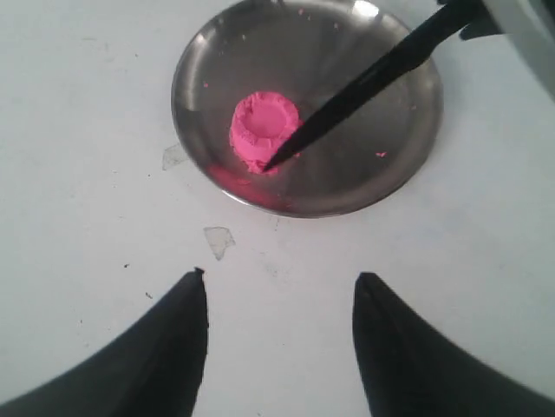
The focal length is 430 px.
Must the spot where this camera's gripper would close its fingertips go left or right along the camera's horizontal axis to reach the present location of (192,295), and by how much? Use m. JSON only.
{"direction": "left", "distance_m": 0.021}

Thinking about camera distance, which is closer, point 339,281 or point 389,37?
point 339,281

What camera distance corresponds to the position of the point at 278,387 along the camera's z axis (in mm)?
327

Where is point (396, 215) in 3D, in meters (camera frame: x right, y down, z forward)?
(0.107, 0.023, 0.379)

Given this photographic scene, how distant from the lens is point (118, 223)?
381 millimetres

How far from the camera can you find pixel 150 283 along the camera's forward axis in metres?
0.36

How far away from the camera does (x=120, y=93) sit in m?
0.43

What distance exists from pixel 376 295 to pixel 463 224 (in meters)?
0.31

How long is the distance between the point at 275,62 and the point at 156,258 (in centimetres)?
23.0

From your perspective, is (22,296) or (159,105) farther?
(159,105)

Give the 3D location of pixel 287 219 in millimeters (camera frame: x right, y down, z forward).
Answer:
(10, 27, 379)

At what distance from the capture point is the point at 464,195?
1.264 feet

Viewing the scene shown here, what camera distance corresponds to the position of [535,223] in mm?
374

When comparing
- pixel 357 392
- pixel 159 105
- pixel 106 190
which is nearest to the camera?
pixel 357 392

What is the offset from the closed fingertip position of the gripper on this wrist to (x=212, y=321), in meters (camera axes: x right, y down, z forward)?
(-0.053, 0.075, 0.228)

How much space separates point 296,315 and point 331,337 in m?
0.03

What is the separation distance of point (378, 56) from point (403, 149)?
11.1 cm

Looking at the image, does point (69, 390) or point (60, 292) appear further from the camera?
point (60, 292)

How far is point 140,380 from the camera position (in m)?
0.07

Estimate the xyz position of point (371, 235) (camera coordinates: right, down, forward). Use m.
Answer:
(0.083, 0.041, 0.372)

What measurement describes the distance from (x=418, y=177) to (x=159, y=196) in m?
0.24

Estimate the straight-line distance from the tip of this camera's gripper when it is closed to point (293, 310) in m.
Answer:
0.24

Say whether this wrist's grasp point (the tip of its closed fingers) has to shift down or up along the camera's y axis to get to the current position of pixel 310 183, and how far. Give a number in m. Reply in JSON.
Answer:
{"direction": "up", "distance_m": 0.037}

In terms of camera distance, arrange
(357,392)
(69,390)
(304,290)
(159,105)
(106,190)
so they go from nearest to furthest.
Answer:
(69,390) → (357,392) → (304,290) → (106,190) → (159,105)

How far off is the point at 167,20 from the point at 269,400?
0.39 meters

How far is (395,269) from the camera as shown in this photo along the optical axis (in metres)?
0.36

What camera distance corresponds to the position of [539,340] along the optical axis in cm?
33.9
